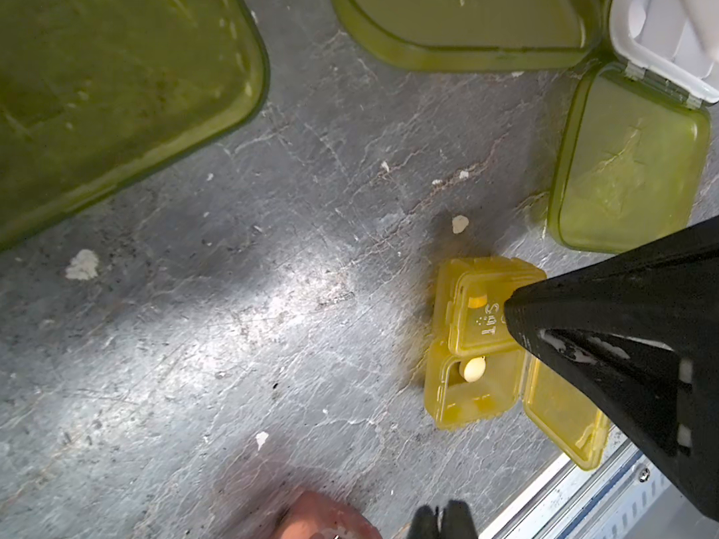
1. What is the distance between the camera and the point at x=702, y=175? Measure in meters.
0.197
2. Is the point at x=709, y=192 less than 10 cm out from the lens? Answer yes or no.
No.
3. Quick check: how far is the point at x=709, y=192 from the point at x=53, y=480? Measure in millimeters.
309
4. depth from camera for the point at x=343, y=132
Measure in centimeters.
13.7
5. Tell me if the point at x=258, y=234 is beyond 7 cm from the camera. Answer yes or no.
Yes.
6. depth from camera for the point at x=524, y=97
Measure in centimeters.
15.9
